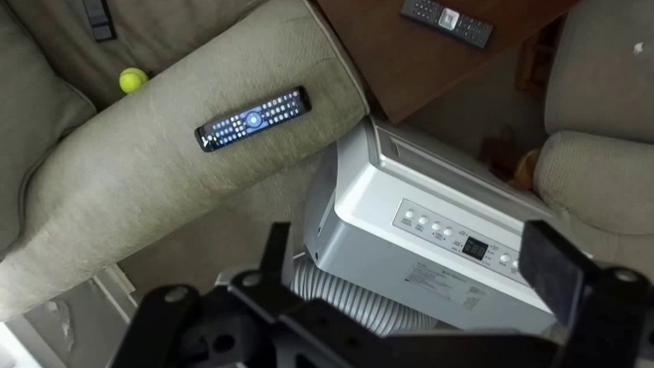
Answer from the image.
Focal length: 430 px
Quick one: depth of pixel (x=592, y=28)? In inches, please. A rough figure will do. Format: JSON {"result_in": 44}
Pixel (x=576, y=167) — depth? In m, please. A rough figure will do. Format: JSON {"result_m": 1.10}
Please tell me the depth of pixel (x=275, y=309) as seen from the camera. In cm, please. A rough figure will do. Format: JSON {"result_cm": 10}
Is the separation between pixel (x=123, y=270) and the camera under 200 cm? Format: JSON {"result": true}
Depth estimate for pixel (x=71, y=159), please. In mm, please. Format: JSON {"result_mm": 828}
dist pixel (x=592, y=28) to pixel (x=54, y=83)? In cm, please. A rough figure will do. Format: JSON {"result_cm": 130}
